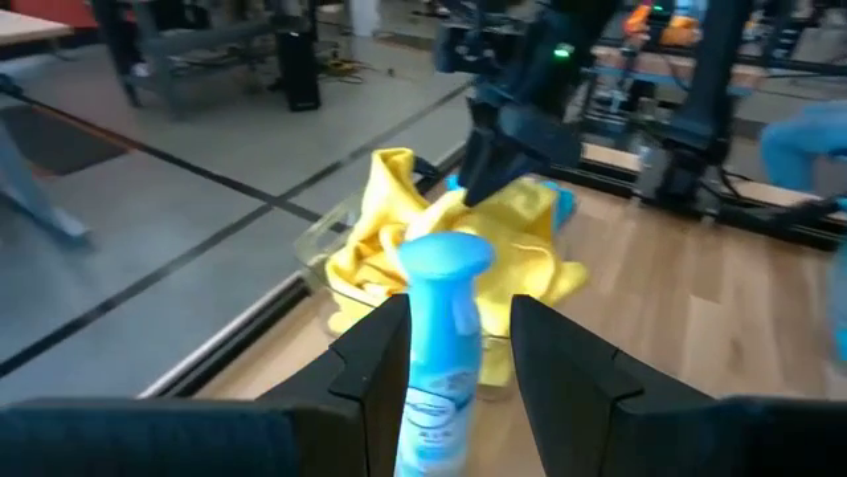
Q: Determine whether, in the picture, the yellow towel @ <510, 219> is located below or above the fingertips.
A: Above
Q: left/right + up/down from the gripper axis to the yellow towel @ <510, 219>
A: Right: 6.1 cm / down: 5.2 cm
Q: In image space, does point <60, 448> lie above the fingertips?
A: No
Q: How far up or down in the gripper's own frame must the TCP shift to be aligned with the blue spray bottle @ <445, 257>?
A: Down: 2.4 cm
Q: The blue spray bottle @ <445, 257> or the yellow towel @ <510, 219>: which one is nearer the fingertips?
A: The blue spray bottle
